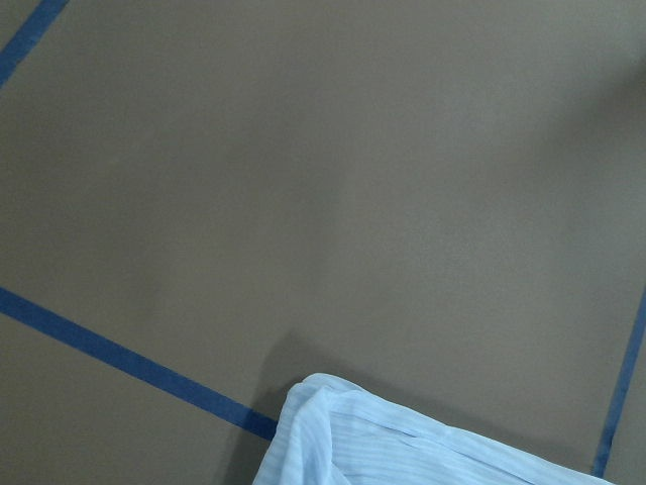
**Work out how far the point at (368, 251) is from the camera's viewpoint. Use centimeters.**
26.3 cm

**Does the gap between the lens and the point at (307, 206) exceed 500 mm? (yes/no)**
no

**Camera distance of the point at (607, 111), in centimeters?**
32.8 cm

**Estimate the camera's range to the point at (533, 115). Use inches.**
12.1 in

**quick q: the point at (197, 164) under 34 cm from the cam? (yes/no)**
yes

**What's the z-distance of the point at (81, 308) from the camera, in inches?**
8.5 in

